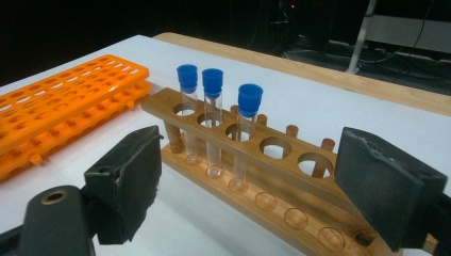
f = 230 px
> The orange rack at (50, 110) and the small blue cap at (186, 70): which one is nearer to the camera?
the small blue cap
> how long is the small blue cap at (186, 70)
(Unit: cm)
2.3 cm
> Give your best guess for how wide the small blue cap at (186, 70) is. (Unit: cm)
1.4 cm
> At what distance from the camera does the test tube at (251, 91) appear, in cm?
15.3 cm
